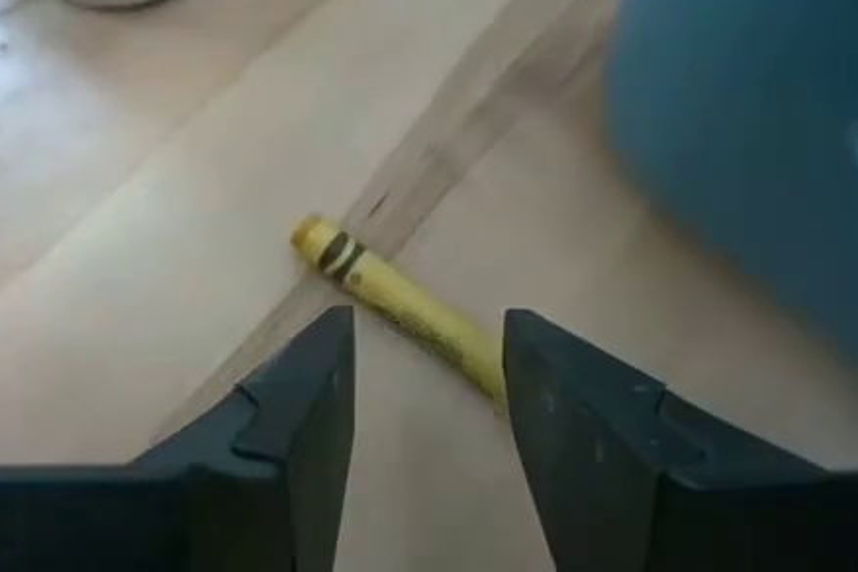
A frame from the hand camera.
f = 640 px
If you faced the camera, which of your ears, right or left, would be farther from the blue bin near (802, 65)?
Answer: right
If someone blew on the blue bin near (802, 65) from the side facing away from the middle of the photo, which way would it drift in the image, left or right?
Answer: left
